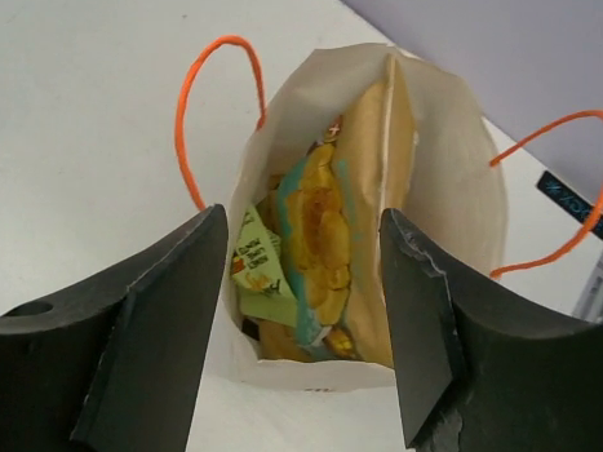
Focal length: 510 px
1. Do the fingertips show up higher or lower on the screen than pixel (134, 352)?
higher
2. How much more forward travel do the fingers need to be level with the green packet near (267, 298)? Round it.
0.09 meters
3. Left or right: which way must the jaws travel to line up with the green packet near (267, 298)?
left
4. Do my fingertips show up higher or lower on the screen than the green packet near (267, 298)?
higher
